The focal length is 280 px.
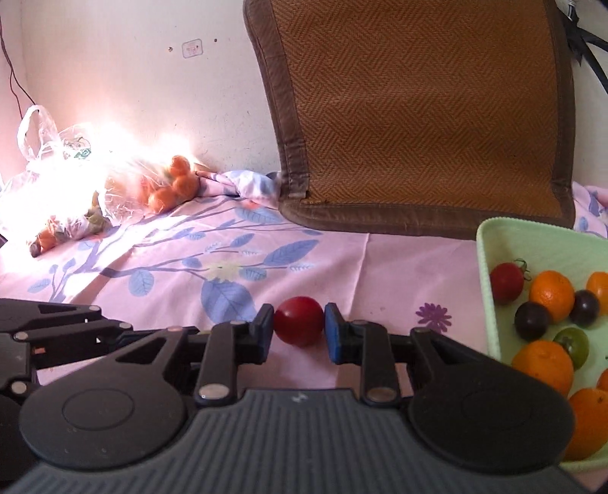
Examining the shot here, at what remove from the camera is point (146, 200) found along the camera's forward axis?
13.79 inches

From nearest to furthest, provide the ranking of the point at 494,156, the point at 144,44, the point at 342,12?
the point at 342,12, the point at 494,156, the point at 144,44

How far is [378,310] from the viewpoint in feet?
0.576

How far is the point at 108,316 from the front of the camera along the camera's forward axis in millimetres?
189

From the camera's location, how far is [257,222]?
303 millimetres

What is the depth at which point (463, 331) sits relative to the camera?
0.150m

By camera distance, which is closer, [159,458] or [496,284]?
[159,458]

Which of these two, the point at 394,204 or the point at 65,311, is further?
the point at 394,204

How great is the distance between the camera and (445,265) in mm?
206

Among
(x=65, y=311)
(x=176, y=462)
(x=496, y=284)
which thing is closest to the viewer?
(x=176, y=462)

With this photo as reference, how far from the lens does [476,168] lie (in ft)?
0.891

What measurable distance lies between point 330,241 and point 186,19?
1.148ft

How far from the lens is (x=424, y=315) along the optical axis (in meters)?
0.166

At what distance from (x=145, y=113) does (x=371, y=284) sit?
1.368 feet

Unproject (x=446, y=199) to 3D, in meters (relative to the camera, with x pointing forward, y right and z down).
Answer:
(0.272, 0.160, -0.047)

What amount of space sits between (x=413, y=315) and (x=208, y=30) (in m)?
0.389

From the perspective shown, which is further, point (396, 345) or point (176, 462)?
point (396, 345)

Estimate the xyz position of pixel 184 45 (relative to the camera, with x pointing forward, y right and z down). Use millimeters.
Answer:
(296, -153, -270)

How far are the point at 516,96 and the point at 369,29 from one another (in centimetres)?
17.5

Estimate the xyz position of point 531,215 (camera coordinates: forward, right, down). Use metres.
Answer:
(0.233, 0.259, -0.031)

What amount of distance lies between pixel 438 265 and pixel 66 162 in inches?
19.77

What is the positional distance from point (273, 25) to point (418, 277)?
301 mm

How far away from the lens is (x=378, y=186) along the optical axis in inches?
12.37
